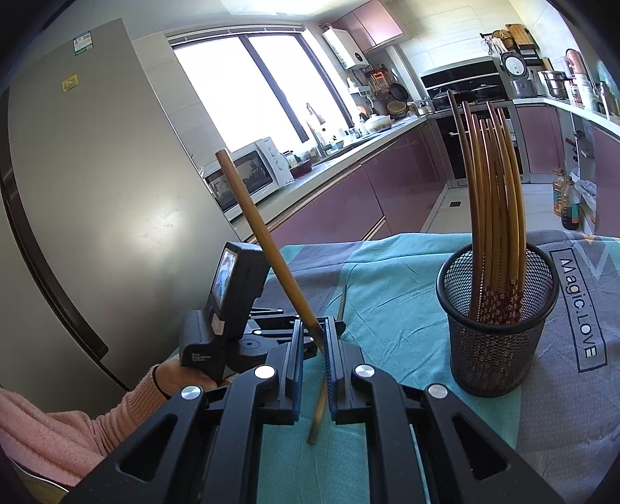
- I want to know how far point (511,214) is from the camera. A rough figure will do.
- ~12 cm
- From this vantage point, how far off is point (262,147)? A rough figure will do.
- ~91 cm
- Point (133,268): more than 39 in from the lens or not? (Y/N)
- N
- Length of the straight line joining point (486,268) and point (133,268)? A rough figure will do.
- ~62 cm
